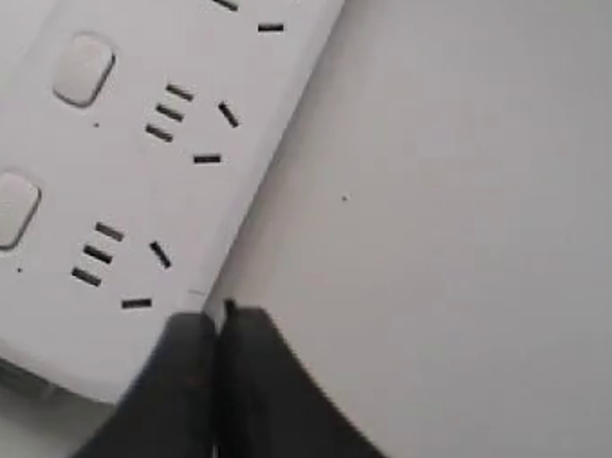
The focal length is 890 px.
Tell me whether the power strip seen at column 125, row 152 is left or right of the end effector.
1: left 2: right
-> 1
how far do I still have to push forward to be even with the power strip
1: 0.060 meters 2: 0.116 meters 3: 0.031 meters 4: 0.016 meters
-> 2
